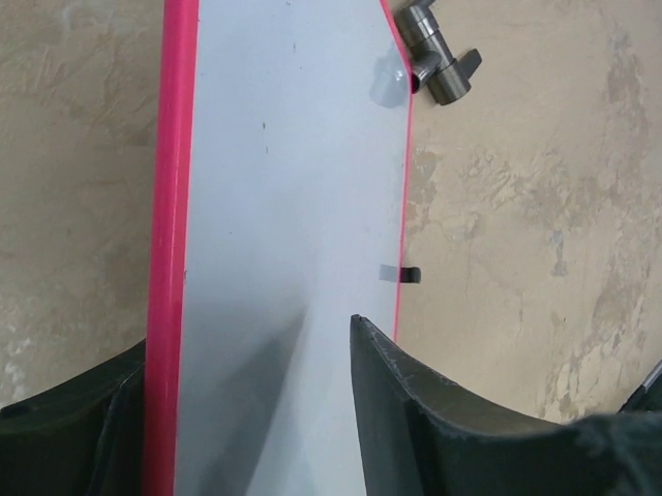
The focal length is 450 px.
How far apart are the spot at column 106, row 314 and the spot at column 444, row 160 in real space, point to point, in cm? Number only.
31.4
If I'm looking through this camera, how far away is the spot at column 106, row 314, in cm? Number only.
26.9
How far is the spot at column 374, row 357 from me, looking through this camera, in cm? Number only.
10.9
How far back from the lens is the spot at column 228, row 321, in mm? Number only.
115
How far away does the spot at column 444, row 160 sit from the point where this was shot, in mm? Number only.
421
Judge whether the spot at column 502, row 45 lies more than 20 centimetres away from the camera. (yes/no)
yes
